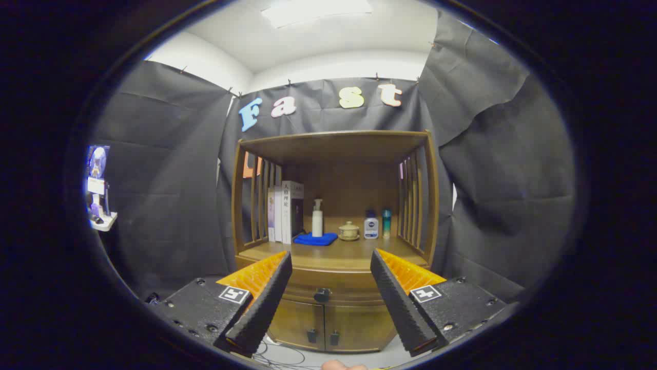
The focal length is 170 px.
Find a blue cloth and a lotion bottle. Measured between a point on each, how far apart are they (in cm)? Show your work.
Blue cloth: at (306, 239), depth ≈ 60.0 cm
Lotion bottle: at (318, 219), depth ≈ 69.3 cm
Difference across the image ≈ 8.4 cm
Depth difference = 69.3 - 60.0 = 9.3 cm
Distance = √(difference across the image² + depth difference²) = √(8.4² + 9.3²) = 12.5 cm
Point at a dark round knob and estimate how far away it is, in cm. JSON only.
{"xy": [322, 293], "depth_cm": 33.1}
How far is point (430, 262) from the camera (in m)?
0.328
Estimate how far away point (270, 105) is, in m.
1.322
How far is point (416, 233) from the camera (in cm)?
48.1
